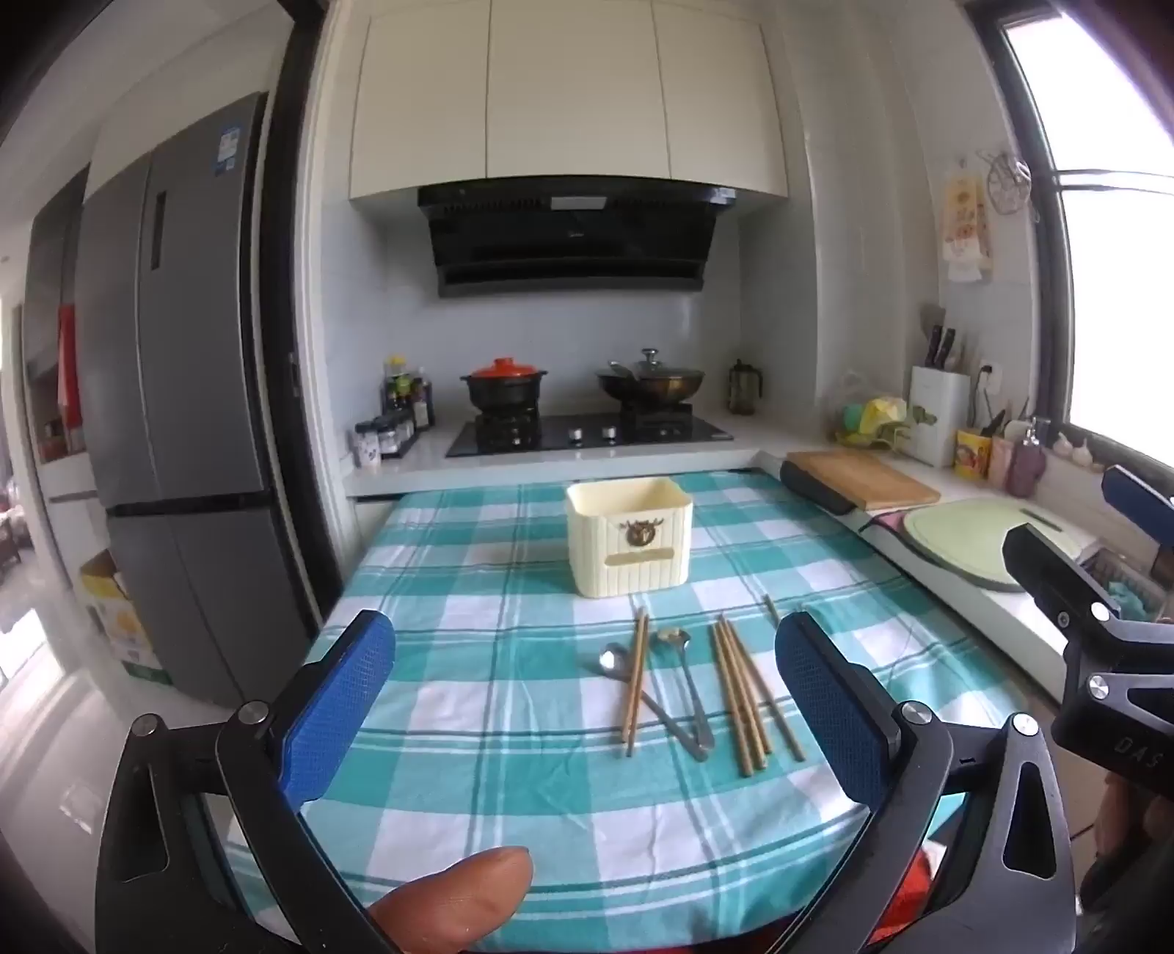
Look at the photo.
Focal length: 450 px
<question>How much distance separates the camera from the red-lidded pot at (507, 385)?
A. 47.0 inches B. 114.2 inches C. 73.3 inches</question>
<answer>A</answer>
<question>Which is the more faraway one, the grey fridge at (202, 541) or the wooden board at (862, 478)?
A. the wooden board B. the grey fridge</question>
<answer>B</answer>
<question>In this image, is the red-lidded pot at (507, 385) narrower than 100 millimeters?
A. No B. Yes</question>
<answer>A</answer>
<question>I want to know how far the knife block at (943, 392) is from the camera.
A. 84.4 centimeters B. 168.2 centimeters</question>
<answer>A</answer>
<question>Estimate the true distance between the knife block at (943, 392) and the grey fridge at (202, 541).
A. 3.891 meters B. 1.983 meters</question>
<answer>B</answer>
